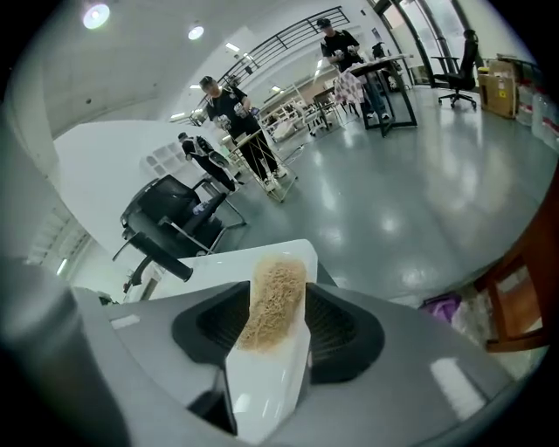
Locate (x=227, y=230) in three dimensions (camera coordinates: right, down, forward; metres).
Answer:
(-0.627, 0.150, 1.634)

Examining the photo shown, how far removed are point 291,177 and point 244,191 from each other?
3.651 feet

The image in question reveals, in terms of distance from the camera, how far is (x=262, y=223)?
49.63 inches

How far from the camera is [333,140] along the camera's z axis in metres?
1.78

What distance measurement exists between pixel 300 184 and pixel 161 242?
161.6cm

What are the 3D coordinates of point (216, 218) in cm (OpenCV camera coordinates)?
(-80.6, 0.4, 168.1)

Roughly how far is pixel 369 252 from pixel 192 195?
1595mm

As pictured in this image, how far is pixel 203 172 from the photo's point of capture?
305.5cm

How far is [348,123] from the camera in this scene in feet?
6.54

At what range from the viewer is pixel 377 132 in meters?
1.25

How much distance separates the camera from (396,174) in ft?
2.38

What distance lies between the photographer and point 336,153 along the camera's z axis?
1433 mm

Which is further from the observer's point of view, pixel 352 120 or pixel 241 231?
pixel 352 120

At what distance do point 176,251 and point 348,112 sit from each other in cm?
455.3

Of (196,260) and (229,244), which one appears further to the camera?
(229,244)

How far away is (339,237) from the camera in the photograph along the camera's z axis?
695 mm

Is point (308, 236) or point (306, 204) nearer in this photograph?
point (308, 236)
